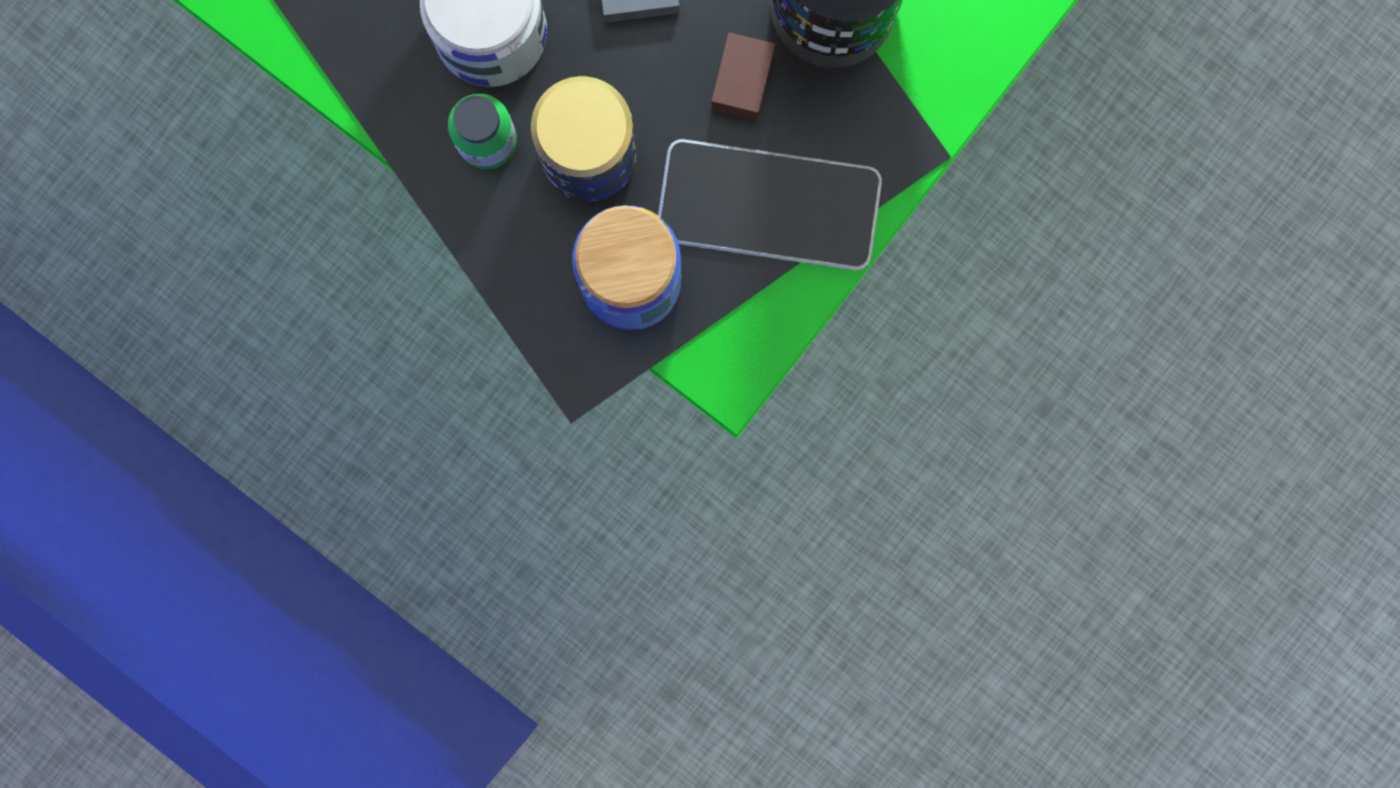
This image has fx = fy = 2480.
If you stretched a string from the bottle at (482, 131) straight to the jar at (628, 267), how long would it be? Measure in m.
0.15

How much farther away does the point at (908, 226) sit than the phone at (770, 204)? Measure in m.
0.77

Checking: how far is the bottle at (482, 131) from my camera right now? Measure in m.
1.64

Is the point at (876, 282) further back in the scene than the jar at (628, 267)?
Yes

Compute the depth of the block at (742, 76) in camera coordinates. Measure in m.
1.70

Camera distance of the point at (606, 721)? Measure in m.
2.46

